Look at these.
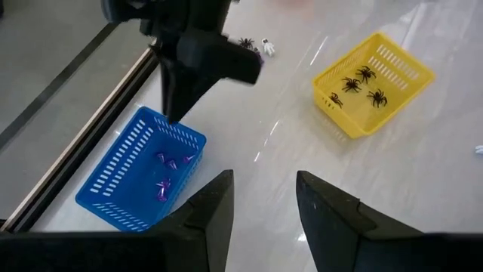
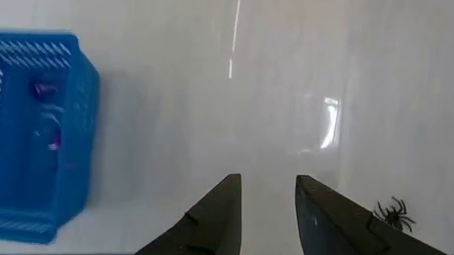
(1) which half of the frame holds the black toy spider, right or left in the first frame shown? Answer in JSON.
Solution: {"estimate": "right"}
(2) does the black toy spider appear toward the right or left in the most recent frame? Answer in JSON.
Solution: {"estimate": "right"}
